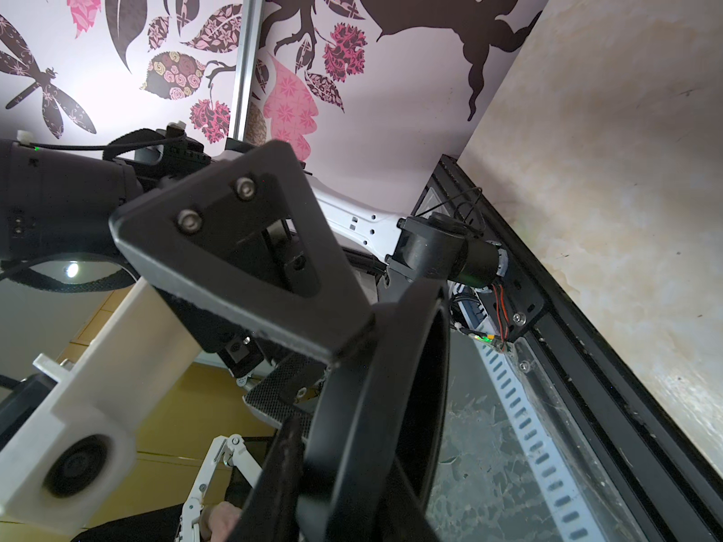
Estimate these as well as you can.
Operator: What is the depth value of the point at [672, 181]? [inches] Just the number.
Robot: 11.3
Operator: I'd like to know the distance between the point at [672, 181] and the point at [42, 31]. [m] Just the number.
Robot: 0.898
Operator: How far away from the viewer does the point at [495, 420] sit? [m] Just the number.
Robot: 0.393
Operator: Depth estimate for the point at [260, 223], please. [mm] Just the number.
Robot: 104
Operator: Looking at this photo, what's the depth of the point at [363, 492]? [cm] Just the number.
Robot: 5.9
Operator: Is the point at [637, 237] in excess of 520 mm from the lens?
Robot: No
